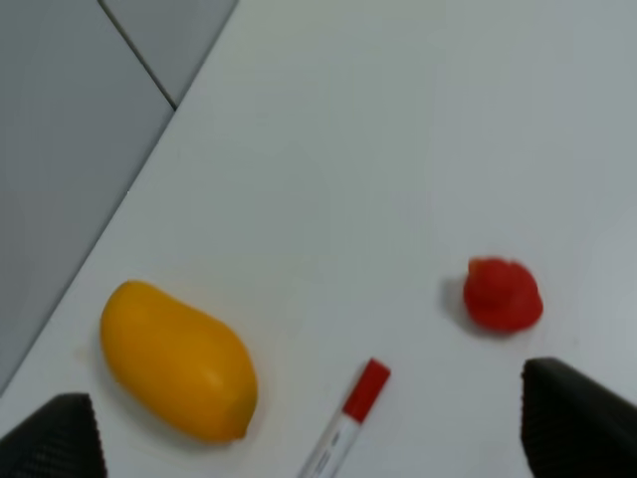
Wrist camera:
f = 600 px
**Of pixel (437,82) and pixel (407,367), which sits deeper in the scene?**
Pixel (437,82)

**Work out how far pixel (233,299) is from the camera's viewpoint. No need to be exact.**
37 cm

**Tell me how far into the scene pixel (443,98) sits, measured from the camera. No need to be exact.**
39 cm

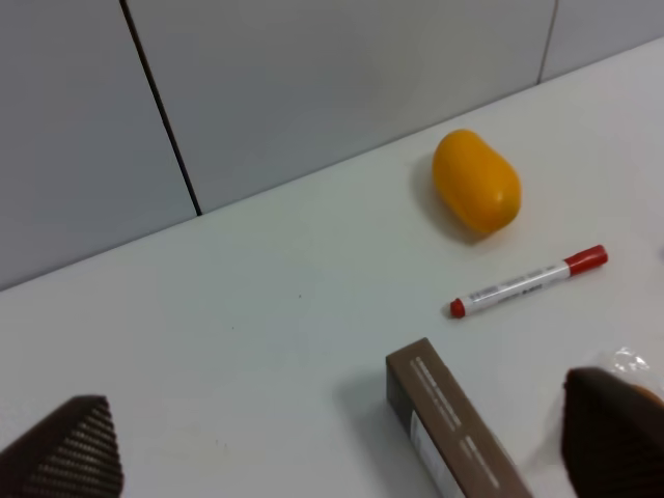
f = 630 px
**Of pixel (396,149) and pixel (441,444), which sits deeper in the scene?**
Pixel (396,149)

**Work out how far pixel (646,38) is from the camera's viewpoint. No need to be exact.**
74 cm

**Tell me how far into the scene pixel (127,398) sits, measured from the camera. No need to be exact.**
48 cm

